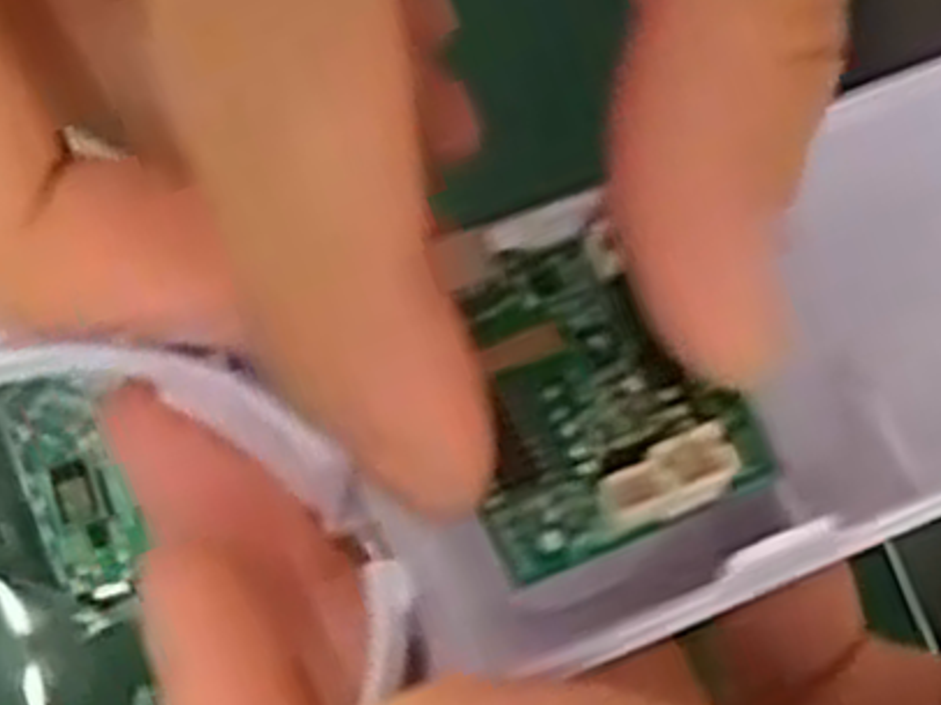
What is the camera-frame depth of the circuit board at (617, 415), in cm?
15.7
